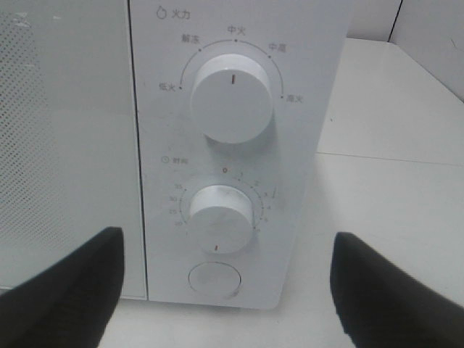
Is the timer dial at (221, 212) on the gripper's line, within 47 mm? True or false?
True

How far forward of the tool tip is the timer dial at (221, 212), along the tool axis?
67 mm

